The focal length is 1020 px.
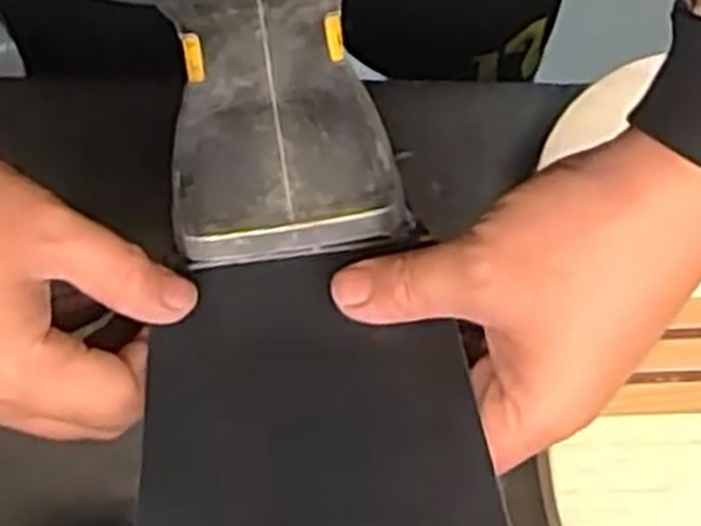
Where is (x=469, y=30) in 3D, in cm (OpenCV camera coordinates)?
(7.8, -15.3, 66.3)

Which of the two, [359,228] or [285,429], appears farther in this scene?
[359,228]

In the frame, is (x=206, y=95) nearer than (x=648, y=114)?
No

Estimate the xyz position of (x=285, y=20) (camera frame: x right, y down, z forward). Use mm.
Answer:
(-26, -96, 397)

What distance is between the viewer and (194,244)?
1.329 feet

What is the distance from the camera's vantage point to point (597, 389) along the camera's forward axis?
34.8 cm

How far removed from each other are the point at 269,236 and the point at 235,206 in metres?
0.02

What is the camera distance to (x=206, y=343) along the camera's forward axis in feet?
1.24

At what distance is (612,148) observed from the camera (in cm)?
34.3

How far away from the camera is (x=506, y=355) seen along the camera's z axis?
35.3cm

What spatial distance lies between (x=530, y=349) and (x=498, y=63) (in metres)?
0.45

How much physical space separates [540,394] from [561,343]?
0.02 m

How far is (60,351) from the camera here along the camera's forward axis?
13.59 inches

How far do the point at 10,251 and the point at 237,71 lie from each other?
11.9cm

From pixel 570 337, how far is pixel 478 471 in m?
0.05

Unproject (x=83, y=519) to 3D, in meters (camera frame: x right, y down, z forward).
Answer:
(-0.138, 0.132, 0.532)

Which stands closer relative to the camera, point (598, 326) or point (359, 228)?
point (598, 326)

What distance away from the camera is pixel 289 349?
378mm

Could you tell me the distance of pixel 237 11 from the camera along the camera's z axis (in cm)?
38.8

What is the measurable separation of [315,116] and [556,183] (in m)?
0.10

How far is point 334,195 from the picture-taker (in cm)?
40.0
